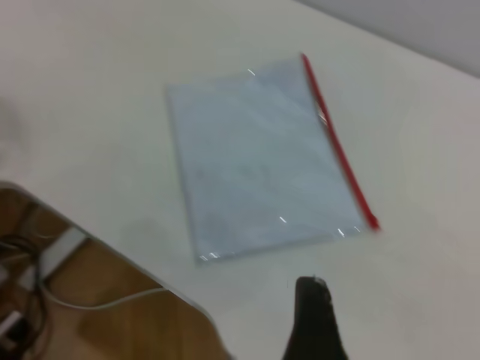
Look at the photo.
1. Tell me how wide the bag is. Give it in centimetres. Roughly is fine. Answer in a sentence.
The bag is approximately 23 cm in width.
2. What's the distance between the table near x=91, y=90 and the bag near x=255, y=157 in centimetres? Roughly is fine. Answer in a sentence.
A straight line from the table to the bag would be 28 cm long.
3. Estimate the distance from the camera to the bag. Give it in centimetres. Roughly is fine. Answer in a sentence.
Looking through the camera, the bag is about 64 cm away.
